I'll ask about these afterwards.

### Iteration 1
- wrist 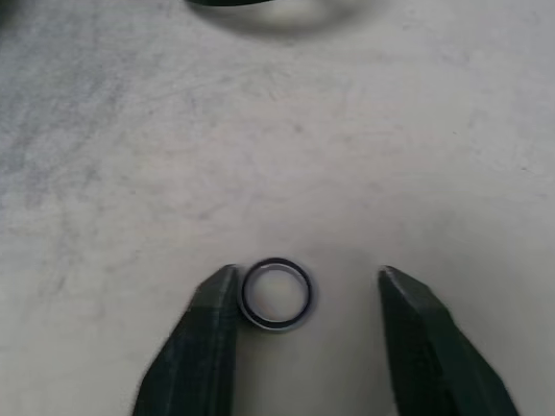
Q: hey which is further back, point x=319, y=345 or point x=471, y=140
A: point x=471, y=140

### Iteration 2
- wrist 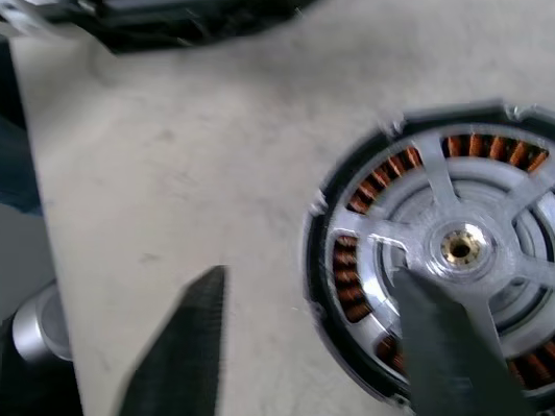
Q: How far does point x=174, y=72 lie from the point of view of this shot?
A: 22cm
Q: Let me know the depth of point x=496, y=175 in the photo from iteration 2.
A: 12cm
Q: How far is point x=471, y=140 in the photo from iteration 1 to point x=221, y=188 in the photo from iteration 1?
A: 8cm

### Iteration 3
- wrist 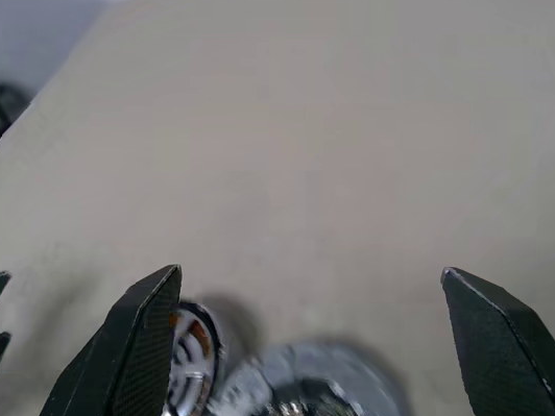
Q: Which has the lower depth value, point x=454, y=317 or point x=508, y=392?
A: point x=508, y=392
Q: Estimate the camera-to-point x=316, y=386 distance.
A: 17cm
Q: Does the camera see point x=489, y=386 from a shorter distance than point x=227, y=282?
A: yes
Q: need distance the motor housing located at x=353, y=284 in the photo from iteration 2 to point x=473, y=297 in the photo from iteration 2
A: 3cm
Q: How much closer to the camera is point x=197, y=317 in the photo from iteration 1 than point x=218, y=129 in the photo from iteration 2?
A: 12cm
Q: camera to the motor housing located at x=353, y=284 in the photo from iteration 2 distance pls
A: 13cm
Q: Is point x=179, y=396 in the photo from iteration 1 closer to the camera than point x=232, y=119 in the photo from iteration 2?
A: yes
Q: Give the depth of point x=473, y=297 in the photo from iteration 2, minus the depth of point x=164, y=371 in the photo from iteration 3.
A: 3cm
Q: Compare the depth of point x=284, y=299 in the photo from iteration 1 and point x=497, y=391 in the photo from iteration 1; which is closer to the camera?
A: point x=497, y=391 in the photo from iteration 1
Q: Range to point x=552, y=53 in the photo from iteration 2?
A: 15cm
